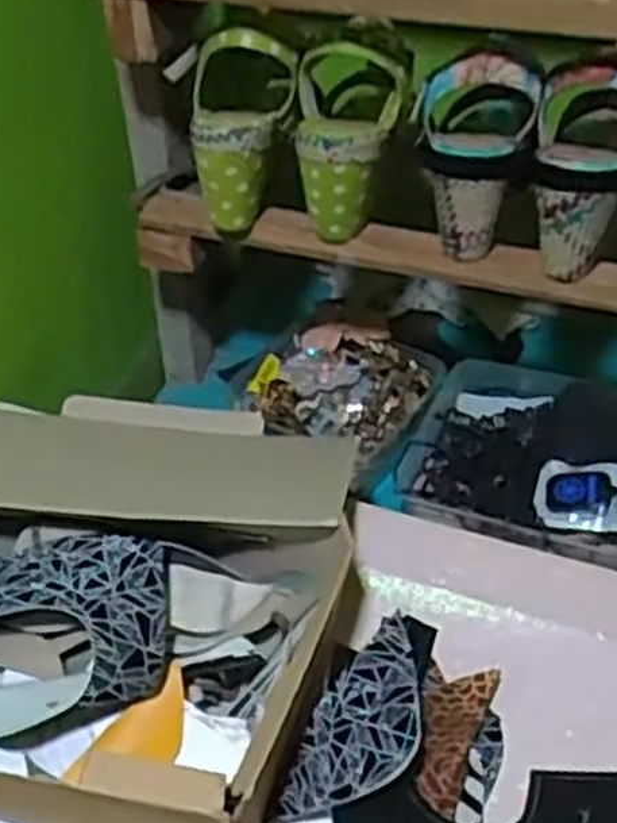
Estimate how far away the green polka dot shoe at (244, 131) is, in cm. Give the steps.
Opposite edges: (267, 33), (218, 234)
Physical size across the view: about 15.4 cm
Size in the image = sqrt((267 - 218)^2 + (234 - 33)^2) = 207 px
Focal length: about 1020 px
Depth = focal length * physical size / size in the image = 1020 * 15.4 / 207 = 75.9 cm
